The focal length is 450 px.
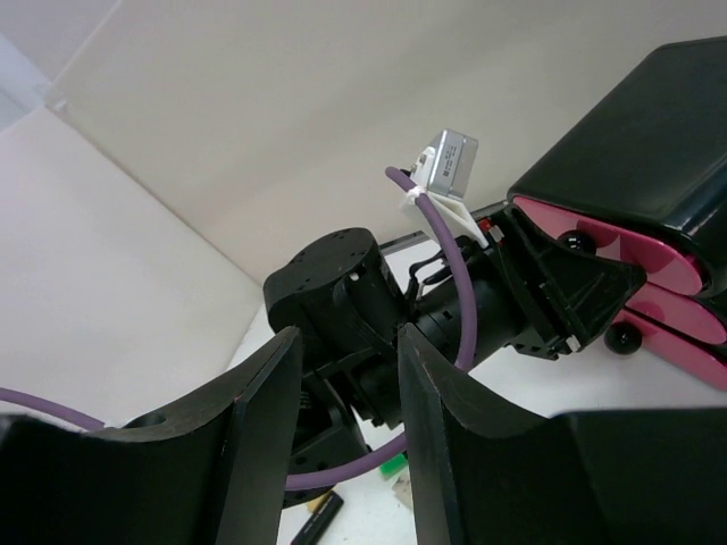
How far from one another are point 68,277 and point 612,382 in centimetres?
83.3

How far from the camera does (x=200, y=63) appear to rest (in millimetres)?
693

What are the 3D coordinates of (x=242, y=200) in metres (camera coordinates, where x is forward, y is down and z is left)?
(0.888, -0.149, 0.244)

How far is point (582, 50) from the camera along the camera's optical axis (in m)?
0.55

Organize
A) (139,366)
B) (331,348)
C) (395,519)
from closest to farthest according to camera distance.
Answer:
1. (331,348)
2. (395,519)
3. (139,366)

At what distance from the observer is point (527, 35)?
55.4 centimetres

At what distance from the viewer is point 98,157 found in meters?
0.86

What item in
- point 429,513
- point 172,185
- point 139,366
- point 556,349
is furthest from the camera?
point 172,185

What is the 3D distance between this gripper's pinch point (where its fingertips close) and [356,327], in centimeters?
8.2

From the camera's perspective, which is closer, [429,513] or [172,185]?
[429,513]

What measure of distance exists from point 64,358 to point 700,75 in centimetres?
90.1

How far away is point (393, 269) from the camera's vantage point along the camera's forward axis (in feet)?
2.61

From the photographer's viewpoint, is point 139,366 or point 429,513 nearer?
point 429,513

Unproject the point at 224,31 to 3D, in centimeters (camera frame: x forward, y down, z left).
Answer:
(64.7, -35.6, 20.6)

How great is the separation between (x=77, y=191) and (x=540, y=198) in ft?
2.68

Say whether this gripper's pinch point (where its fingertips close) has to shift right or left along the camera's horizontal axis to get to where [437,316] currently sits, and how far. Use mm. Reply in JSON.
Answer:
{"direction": "right", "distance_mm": 46}

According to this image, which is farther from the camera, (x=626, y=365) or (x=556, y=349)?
(x=626, y=365)

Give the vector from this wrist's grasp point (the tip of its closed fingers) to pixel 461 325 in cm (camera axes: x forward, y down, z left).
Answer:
(9.8, 0.8, -5.8)

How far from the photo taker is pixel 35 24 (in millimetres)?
714

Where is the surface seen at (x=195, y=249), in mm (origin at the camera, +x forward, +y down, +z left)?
(980, -58, 371)

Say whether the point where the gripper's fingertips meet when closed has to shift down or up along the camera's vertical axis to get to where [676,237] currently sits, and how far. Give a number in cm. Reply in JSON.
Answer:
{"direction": "up", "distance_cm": 4.1}

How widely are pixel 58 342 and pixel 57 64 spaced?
47.2 cm

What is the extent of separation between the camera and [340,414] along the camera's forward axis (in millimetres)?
245

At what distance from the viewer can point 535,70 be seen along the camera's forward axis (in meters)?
0.58

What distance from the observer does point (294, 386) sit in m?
0.13

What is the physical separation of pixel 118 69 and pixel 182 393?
0.59 metres

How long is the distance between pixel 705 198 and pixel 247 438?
0.29 metres
